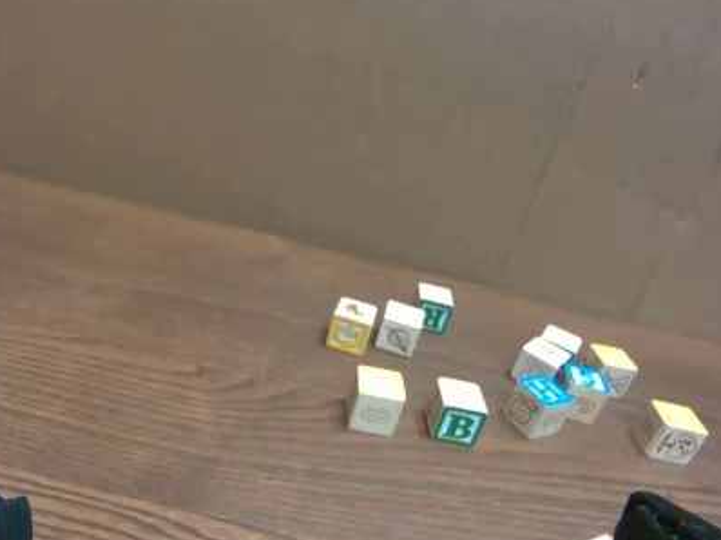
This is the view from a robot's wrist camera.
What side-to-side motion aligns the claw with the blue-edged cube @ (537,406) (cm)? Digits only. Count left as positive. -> -16.4
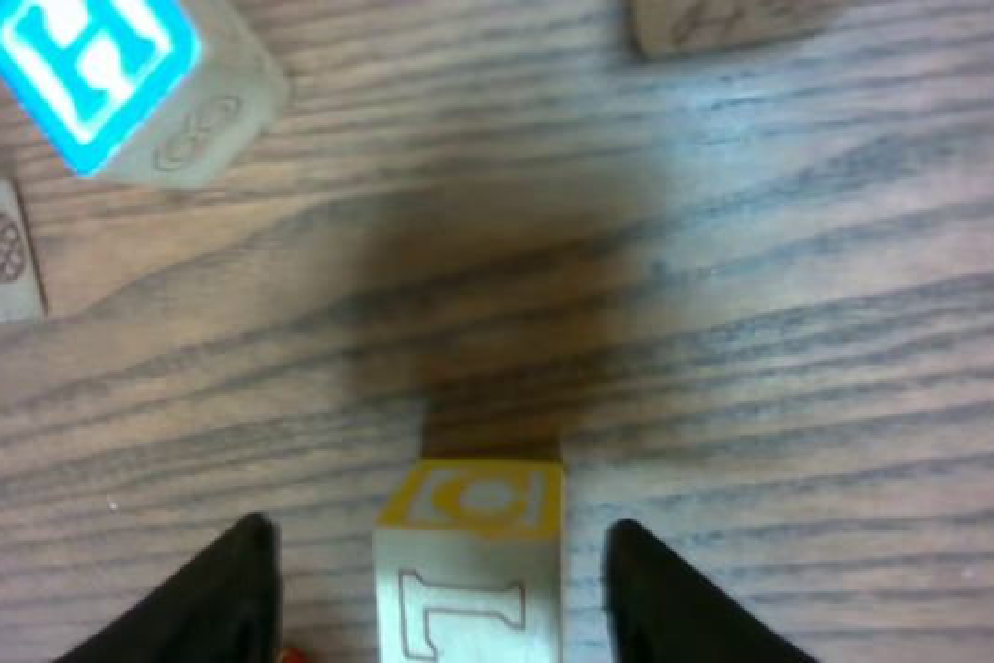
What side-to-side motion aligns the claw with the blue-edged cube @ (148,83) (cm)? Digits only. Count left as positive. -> 4.7
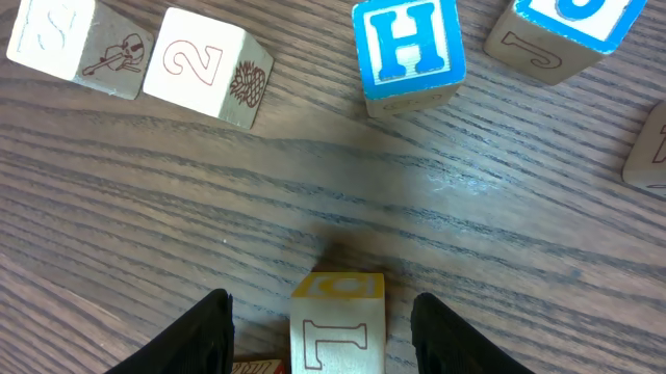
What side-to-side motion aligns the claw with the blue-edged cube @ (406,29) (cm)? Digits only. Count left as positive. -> -2.3
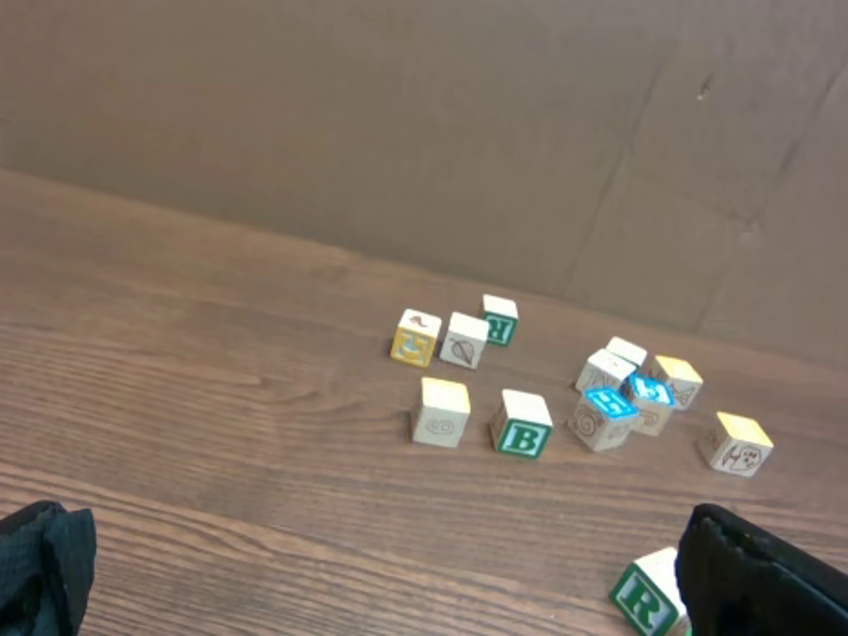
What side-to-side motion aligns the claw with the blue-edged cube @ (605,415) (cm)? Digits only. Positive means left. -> -16.6
